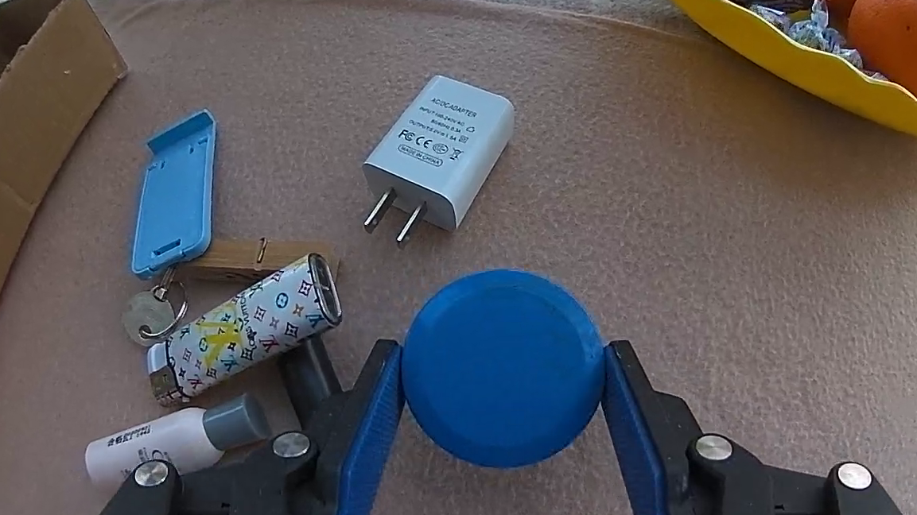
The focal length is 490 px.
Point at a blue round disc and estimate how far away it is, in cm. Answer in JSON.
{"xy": [500, 360], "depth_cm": 10.9}
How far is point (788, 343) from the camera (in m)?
0.151
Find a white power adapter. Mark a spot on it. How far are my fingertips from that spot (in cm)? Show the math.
Where the fingertips would meet: pixel (505, 362), depth ~ 12.9 cm
White power adapter: pixel (434, 159), depth ~ 15.7 cm
Forward = object depth - fingertip depth = 15.7 - 12.9 = 2.8 cm
Right of the fingertips ~ -2.3 cm
Down from the fingertips ~ -5.8 cm
Distance = sqrt(forward**2 + right**2 + down**2) = sqrt(2.8**2 + (-2.3)**2 + (-5.8)**2) = 6.8 cm
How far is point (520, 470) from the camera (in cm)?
13.4
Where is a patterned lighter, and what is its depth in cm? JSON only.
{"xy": [289, 306], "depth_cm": 12.5}
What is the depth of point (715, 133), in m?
0.194
